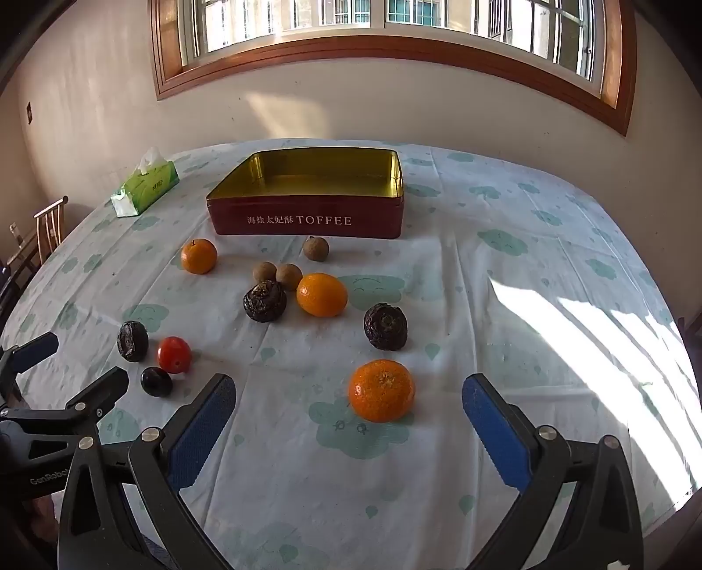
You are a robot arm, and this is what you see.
Question: Distance from camera: which is greater, pixel <472, 301> or pixel <375, 190>?
Answer: pixel <375, 190>

Question: Depth estimate for pixel <234, 106>, please. (in cm) Digits only.
Answer: 62.6

Question: What's the length of the vector from pixel <375, 190> to pixel <320, 459>, in cm? Digits only.
Answer: 34.6

Question: From this vantage point, how far off is pixel <193, 338>, in cm? Digits only.
Answer: 20.7

